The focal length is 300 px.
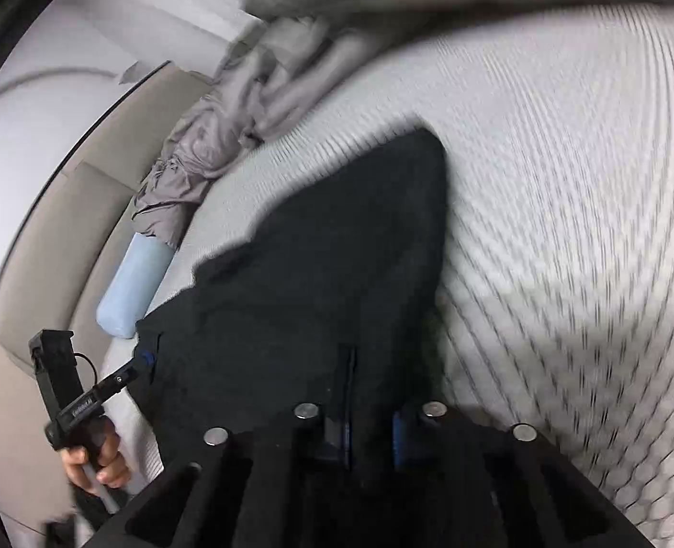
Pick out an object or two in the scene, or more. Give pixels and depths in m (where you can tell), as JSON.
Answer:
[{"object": "beige headboard", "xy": [51, 248]}, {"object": "black pants", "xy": [329, 262]}, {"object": "light blue bolster", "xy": [135, 281], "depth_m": 0.773}]

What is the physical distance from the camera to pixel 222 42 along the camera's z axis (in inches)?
51.56

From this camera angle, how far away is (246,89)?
0.517 m

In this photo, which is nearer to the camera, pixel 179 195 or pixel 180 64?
pixel 179 195

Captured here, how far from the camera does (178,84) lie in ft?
4.687

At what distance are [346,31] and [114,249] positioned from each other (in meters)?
1.201

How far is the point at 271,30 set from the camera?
0.425 metres

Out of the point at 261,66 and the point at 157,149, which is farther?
the point at 157,149

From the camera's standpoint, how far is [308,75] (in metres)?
0.454

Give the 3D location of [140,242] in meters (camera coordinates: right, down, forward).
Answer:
(-0.640, -0.101, 0.792)

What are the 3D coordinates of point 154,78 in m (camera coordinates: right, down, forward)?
(-1.219, -1.256, 1.319)

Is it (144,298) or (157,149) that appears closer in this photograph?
(144,298)

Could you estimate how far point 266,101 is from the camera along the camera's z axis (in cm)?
50.9

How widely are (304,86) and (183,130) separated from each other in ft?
2.003

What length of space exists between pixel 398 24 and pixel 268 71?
269 millimetres

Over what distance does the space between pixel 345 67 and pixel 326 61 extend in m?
0.036

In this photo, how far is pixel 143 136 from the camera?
121.1 centimetres

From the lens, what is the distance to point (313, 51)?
16.70 inches
